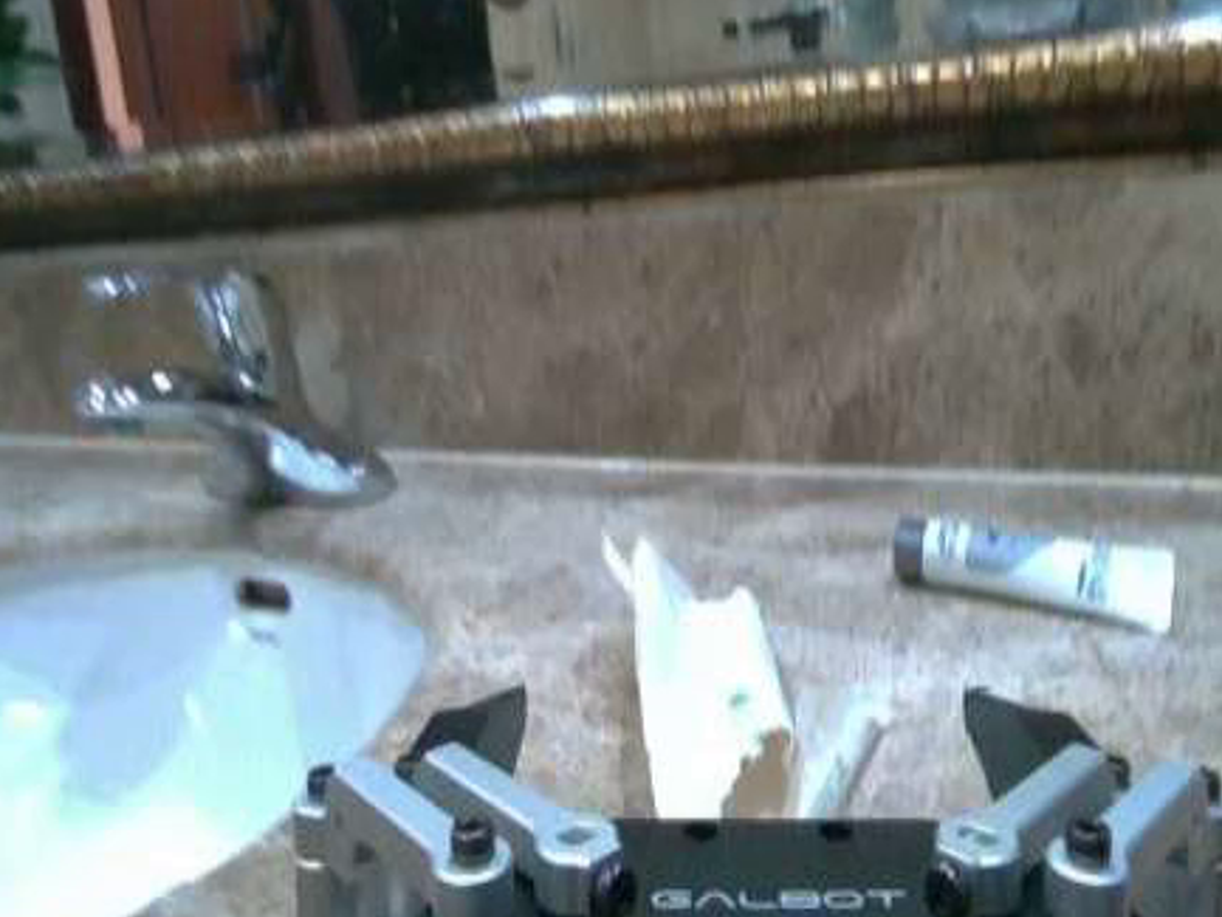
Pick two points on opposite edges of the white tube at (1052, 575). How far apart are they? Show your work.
Real span: about 11.3 cm
Edges: (896, 555), (1172, 592)
Apparent span = sqrt((1172 - 896)^2 + (592 - 555)^2) = 278 px
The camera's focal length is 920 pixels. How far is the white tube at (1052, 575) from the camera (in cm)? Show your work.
Depth = focal length * real span / apparent span = 920 * 11.3 / 278 = 37.4 cm
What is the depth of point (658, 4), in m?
3.159
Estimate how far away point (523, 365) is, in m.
0.619
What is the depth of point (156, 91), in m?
2.210
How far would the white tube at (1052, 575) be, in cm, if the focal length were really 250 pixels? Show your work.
Depth = focal length * real span / apparent span = 250 * 11.3 / 278 = 10.2 cm
